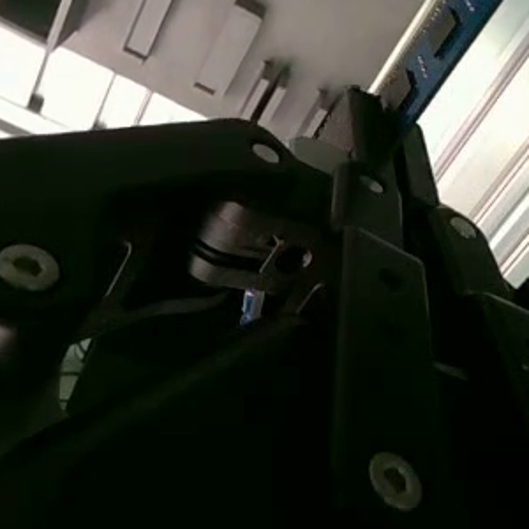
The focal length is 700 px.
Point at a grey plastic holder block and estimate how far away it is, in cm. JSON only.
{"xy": [231, 46], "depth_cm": 38.4}
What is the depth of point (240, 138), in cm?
11.2
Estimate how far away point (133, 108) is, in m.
0.423
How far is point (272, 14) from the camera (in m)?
0.384
